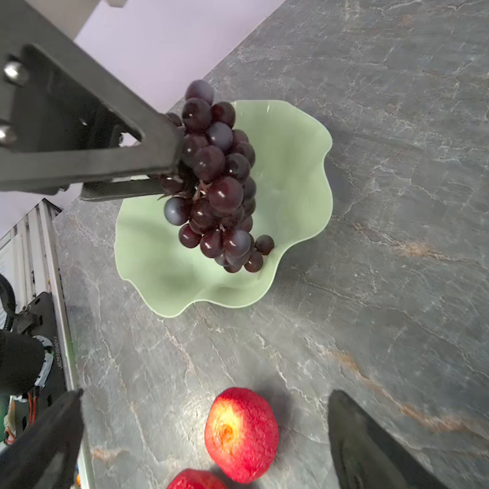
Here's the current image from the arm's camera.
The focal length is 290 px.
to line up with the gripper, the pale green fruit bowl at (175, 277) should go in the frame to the right.
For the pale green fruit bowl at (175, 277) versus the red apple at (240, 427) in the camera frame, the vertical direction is up.
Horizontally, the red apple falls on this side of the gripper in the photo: right
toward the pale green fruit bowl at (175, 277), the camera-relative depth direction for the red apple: farther
